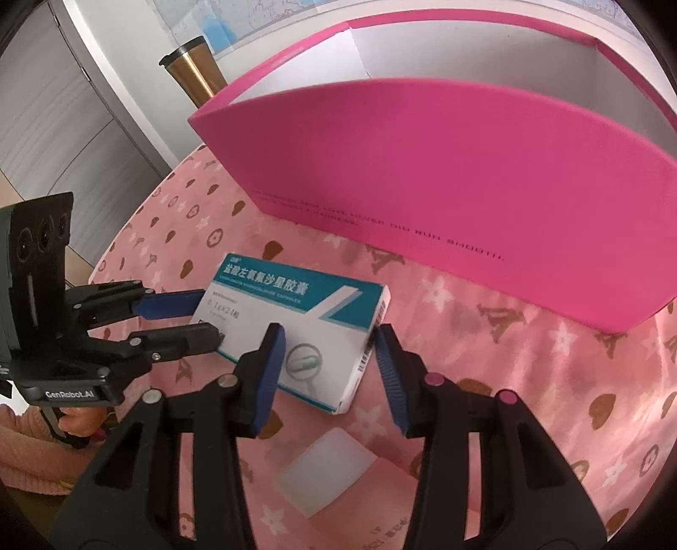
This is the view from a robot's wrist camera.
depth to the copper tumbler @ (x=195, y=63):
10.9 inches
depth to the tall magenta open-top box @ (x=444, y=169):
3.0 inches
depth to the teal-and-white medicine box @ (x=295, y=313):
5.1 inches
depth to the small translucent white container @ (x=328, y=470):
3.0 inches
